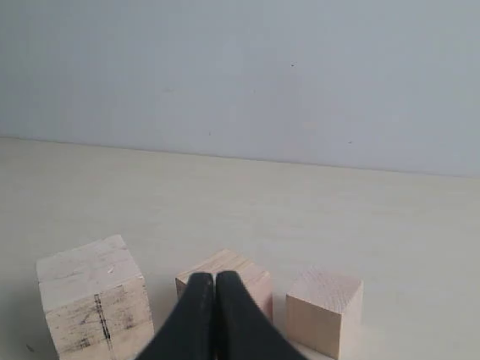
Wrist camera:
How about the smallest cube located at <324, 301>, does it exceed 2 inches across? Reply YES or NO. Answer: YES
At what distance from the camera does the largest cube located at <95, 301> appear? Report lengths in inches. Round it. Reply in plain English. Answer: It's roughly 13 inches from the lens.
